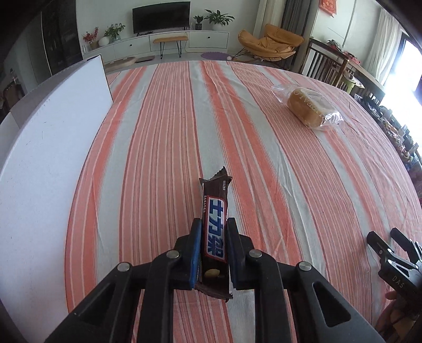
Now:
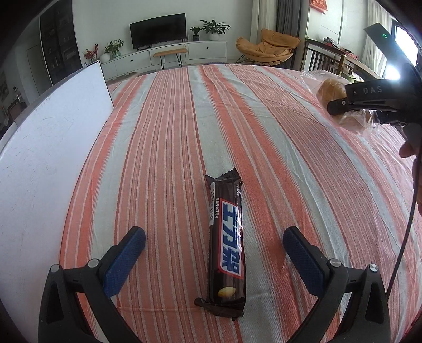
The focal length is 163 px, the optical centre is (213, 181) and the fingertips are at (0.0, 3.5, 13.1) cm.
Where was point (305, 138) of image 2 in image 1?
[298, 151]
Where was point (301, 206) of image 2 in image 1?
[287, 218]
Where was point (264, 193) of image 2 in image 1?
[255, 204]
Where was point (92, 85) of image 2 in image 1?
[92, 81]
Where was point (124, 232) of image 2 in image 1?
[128, 236]
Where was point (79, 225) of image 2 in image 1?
[83, 228]
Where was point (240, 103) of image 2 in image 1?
[240, 109]
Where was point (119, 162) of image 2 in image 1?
[120, 165]
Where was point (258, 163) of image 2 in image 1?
[252, 174]
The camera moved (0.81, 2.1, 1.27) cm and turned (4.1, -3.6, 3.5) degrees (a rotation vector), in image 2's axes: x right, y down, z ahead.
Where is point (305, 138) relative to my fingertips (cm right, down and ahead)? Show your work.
Same point in image 1: (298, 151)
Lens distortion: too large to triangulate
Depth by eye ≈ 18.0 cm
Right of the camera ≈ 11.9 cm
Down from the camera ≈ -5.6 cm
Offset = (right, down, depth) - fingertips = (11.9, -5.6, 18.0) - (0.0, 3.5, 13.1) = (11.9, -9.1, 4.9) cm
Would closing now pinch that exact spot? no
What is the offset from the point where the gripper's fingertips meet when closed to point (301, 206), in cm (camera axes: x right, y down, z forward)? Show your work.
Same point in image 1: (287, 218)
Lens distortion: large, but it mostly cancels out here
Corrected for the turn = (287, 218) rotated by (-4.1, 3.6, -3.5) degrees = (304, 227)
Shift in y = 227 - 206 = 21 px
Pixels from centre = 227 - 181 = 46 px
Depth = (focal length · move down - pixels from centre · move ahead) / shift = (163 · 2.1 - 46 · 1.27) / 21 = (342.3 - 58.42) / 21 = 283.88 / 21 = 13.5 cm
Right of the camera ≈ 8.3 cm
Down from the camera ≈ 2.3 cm
Offset = (right, down, depth) - fingertips = (8.3, 2.3, 13.5) - (0.0, 3.5, 13.1) = (8.3, -1.2, 0.4) cm
Would closing now pinch that exact spot? no
